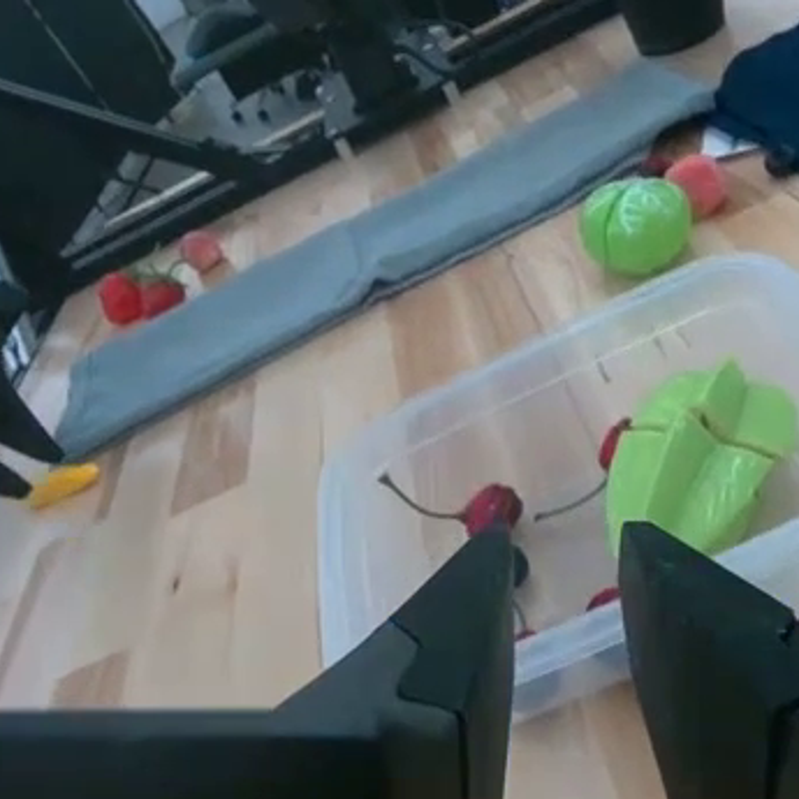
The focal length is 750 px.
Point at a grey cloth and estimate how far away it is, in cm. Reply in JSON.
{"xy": [522, 181], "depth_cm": 45.8}
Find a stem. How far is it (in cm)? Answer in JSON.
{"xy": [418, 508], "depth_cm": 31.0}
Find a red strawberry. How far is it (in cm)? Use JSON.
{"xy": [119, 292], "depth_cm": 58.1}
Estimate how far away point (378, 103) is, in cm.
66.5
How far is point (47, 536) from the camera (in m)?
0.415
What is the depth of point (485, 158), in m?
0.509
